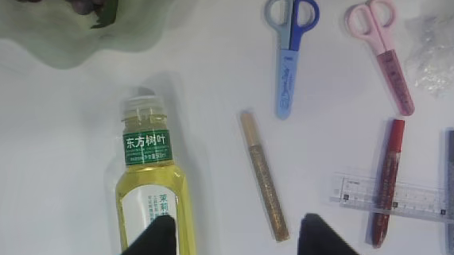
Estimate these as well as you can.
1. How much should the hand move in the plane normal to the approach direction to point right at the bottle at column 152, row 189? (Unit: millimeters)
68 mm to the left, then 80 mm down
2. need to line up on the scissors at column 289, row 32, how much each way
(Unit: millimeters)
54 mm to the right, then 32 mm up
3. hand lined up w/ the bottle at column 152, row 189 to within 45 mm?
no
